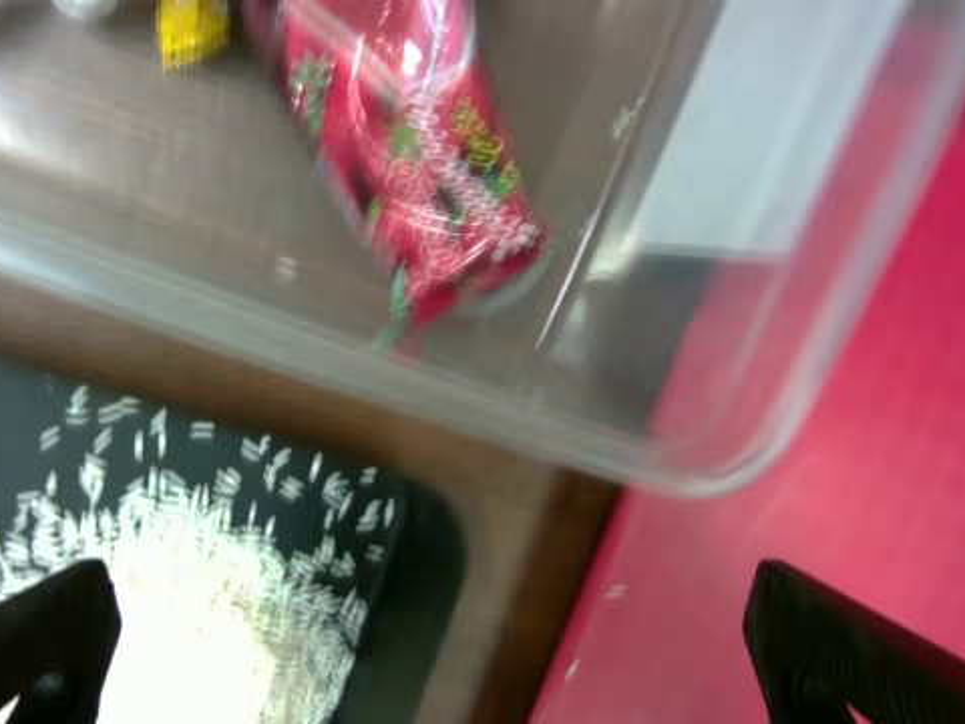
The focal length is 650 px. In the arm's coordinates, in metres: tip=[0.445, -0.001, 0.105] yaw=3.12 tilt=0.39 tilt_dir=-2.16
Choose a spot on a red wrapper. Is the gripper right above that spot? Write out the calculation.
Red wrapper: at (370, 57)
Where the gripper would land: (357, 424)
Error right in the picture ≈ 0.001 m
Error up in the picture ≈ 0.099 m
Picture right, in the arm's axes = (cos(yaw), sin(yaw)) = (cos(3.12), sin(3.12)) = (-1.000, 0.022)
Picture up, in the arm's axes = (-sin(yaw), cos(yaw)) = (-0.022, -1.000)
Move = error right × picture right + error up × picture up = 0.001 × (-1.000, 0.022) + 0.099 × (-0.022, -1.000) = (-0.003, -0.099) m
Goal = tip + move = (0.445, -0.001) + (-0.003, -0.099) = (0.442, -0.100) m
Distance to move = √((-0.003)² + (-0.099)²) = 0.099 m
Lined up (within 0.02 m)? 0.099 ≥ 0.02, so no
